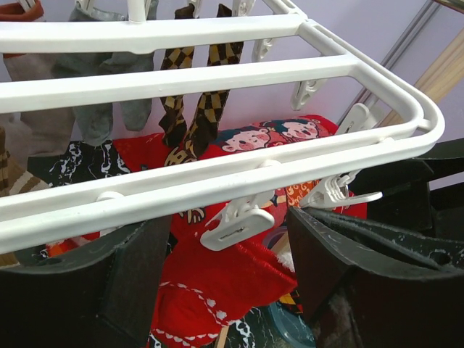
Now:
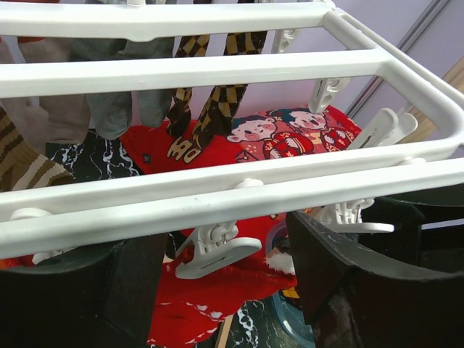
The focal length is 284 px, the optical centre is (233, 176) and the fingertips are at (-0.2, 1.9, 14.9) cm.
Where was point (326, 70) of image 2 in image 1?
[304, 74]
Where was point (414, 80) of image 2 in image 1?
[378, 79]
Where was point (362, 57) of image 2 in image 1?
[334, 62]
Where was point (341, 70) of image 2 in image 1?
[317, 73]
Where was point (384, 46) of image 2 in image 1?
[354, 52]
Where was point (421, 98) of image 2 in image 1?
[385, 92]
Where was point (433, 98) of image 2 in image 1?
[394, 93]
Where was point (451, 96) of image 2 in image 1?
[408, 91]
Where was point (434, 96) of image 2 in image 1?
[395, 91]
